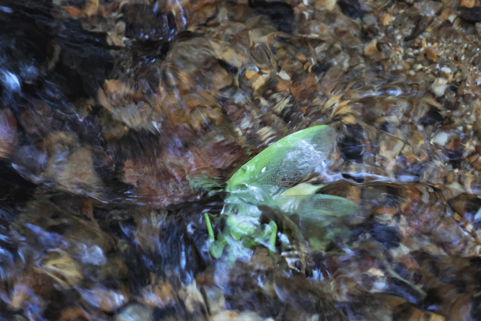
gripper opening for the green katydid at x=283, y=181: 39 mm
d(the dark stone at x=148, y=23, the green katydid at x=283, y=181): 91 mm
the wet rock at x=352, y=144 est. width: 12 mm
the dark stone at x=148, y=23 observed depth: 161 mm
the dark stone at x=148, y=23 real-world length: 23 mm
